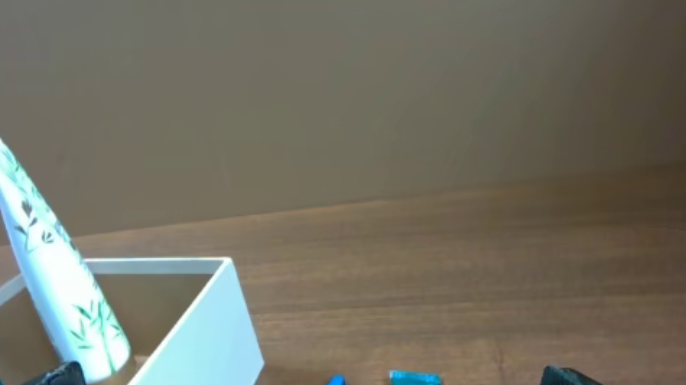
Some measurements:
> how far is the spot at (139, 123) from the spot at (110, 136) in real life
I need it in cm. A rough figure will do.
5 centimetres
> how far is the spot at (289, 307) from the spot at (322, 35) in real life
I need it in cm. A rough figure will do.
31 centimetres
> how far is the spot at (669, 32) from the spot at (524, 283) in real life
I need it in cm. A rough figure will do.
33 centimetres
